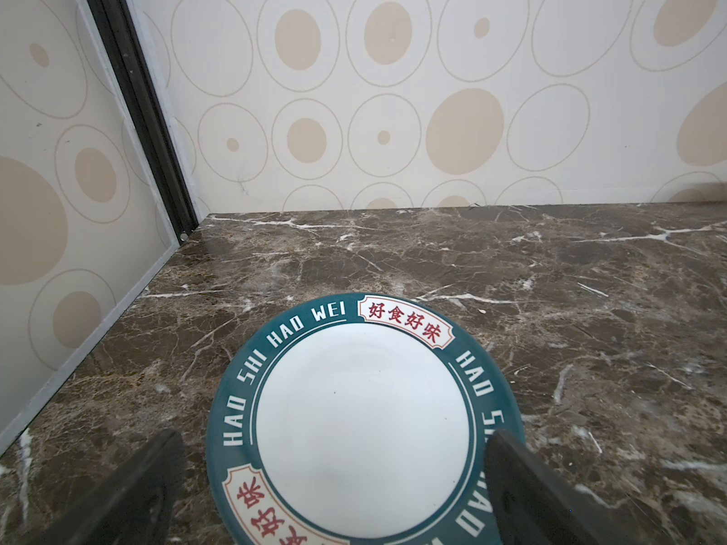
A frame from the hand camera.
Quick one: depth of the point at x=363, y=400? Roughly 20 cm
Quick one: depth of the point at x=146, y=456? Roughly 7 cm
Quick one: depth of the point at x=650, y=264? Roughly 36 cm
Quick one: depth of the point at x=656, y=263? Roughly 36 cm
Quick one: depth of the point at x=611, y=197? Roughly 50 cm
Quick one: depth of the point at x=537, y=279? Roughly 34 cm
